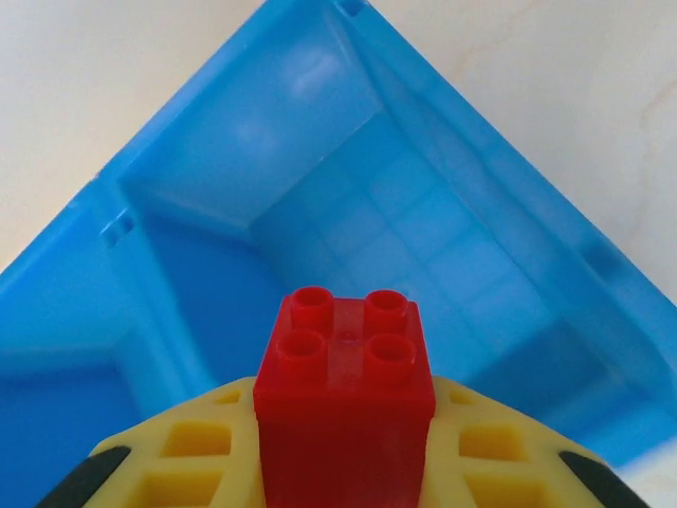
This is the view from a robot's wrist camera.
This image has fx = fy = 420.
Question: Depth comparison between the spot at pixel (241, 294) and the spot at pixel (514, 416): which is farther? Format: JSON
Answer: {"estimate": "spot at pixel (241, 294)"}

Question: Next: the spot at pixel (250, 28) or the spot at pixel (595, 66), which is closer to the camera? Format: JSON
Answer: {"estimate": "spot at pixel (250, 28)"}

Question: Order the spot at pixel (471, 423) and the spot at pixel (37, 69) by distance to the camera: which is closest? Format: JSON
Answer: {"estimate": "spot at pixel (471, 423)"}

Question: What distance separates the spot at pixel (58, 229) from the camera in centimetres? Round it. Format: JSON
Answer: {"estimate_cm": 21}

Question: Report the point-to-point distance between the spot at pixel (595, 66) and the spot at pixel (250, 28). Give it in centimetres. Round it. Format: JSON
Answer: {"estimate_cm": 20}

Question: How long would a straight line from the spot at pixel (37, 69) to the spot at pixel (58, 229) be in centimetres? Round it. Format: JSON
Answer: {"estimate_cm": 26}

